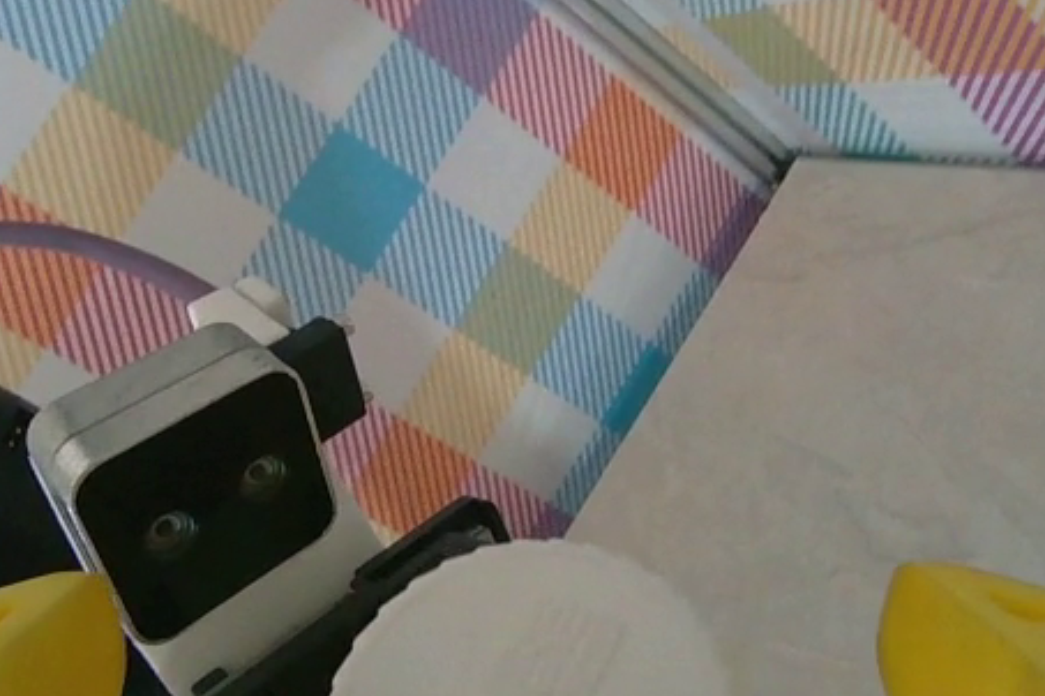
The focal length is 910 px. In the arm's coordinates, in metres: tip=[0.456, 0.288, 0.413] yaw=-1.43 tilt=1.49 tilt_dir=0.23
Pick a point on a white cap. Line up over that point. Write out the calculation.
White cap: at (540, 685)
Where the gripper would land: (496, 617)
Error right in the picture ≈ 0.002 m
Error up in the picture ≈ -0.006 m
Picture right, in the arm's axes = (cos(yaw), sin(yaw)) = (cos(-1.43), sin(-1.43)) = (0.140, -0.990)
Picture up, in the arm's axes = (-sin(yaw), cos(yaw)) = (0.990, 0.140)
Move = error right × picture right + error up × picture up = 0.002 × (0.140, -0.990) + (-0.006) × (0.990, 0.140) = (-0.006, -0.003) m
Goal = tip + move = (0.456, 0.288) + (-0.006, -0.003) = (0.450, 0.285) m
Distance to move = √((-0.006)² + (-0.003)²) = 0.007 m
Already lined up (within 0.02 m)? 0.007 < 0.02, so yes
